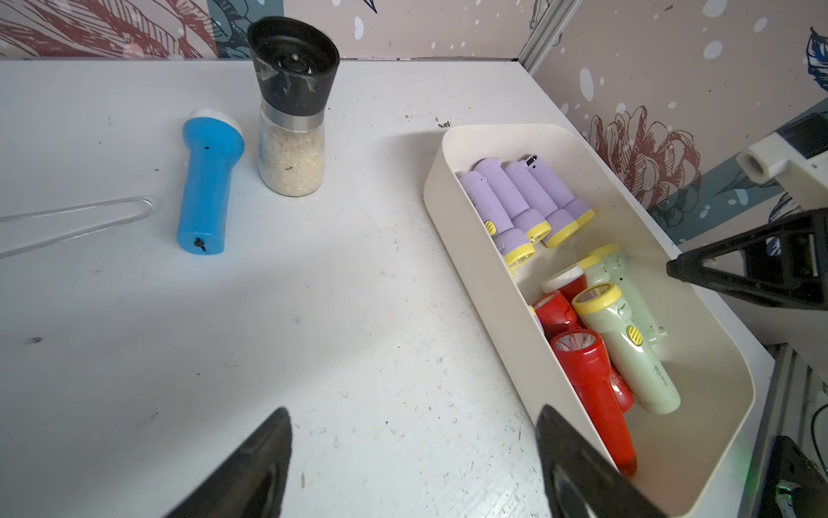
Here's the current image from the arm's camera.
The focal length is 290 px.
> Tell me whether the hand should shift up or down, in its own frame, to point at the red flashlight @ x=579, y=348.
down
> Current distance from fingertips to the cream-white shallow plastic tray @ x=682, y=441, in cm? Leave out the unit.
33.1
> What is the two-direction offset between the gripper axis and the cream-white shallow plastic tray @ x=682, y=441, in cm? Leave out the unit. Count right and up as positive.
[25.5, -18.3]
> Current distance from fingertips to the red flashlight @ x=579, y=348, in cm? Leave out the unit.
22.7
